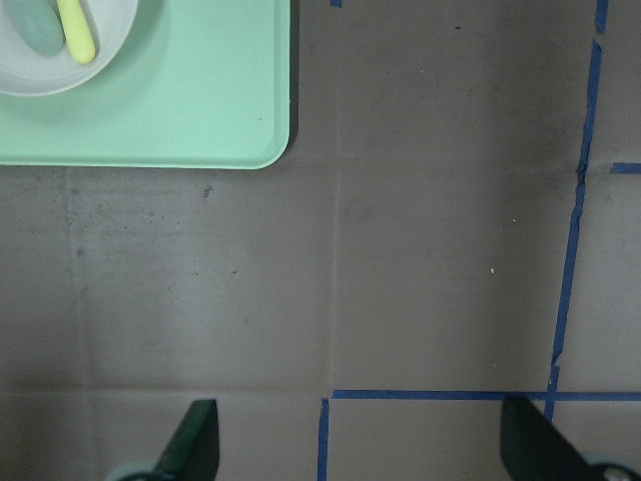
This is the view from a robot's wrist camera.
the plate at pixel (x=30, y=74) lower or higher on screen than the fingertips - Higher
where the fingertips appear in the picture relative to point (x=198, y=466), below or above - Above
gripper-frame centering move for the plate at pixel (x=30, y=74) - Left by 27.2 centimetres; up by 17.9 centimetres
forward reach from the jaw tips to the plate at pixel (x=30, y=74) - 26.4 centimetres
